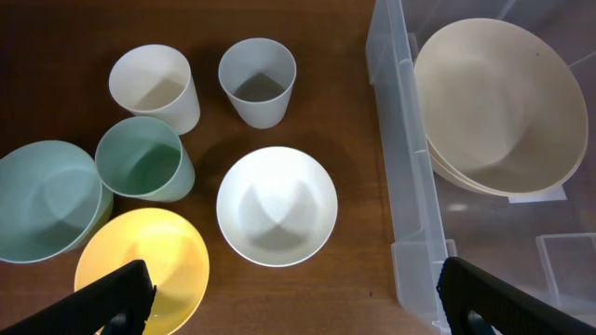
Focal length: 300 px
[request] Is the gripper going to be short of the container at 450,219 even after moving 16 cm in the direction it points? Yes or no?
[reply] Yes.
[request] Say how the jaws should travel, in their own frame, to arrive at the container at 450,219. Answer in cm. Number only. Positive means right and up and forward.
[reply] (+17.6, -13.4, +21.7)
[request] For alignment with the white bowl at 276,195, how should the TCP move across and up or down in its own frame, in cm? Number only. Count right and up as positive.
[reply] (-2.6, -10.9)
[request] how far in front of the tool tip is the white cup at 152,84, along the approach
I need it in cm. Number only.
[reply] 27.7
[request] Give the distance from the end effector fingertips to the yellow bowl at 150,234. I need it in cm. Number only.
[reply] 28.1
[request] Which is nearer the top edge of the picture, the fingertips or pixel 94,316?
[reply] The fingertips.
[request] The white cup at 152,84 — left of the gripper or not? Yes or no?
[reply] Yes.
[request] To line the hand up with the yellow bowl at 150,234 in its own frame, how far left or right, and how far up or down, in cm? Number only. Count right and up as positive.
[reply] (-15.9, -13.4)
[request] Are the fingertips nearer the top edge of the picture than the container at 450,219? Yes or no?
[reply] No.
